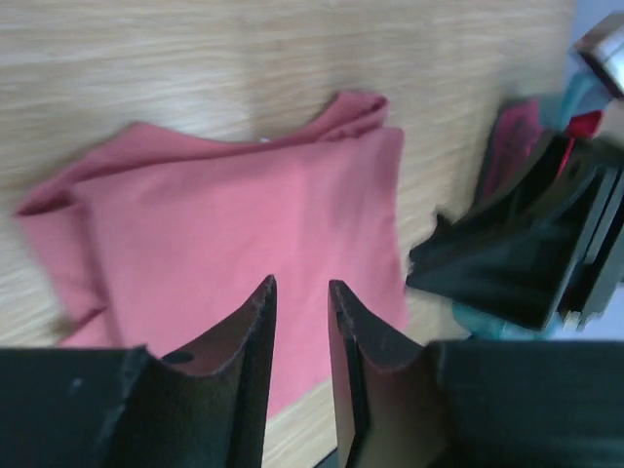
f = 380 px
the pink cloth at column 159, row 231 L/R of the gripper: Left
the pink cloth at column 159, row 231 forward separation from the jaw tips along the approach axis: 6.7 cm
